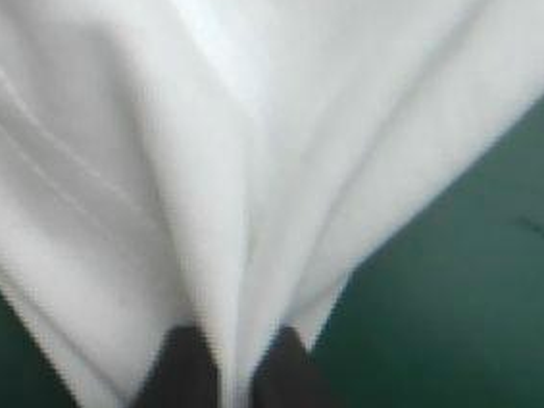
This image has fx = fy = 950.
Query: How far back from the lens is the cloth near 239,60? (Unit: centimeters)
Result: 11.6 cm.
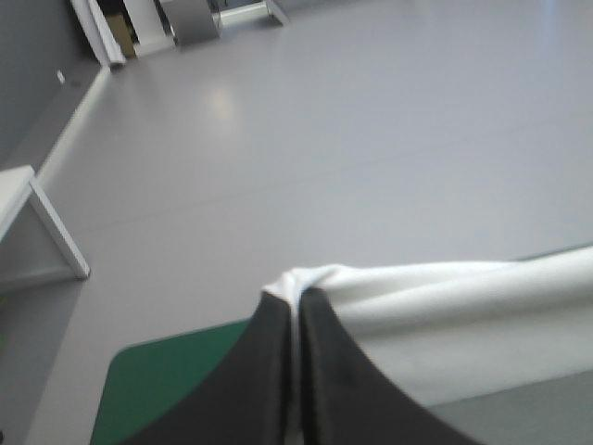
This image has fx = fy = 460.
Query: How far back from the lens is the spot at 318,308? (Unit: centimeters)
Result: 10.4 cm.
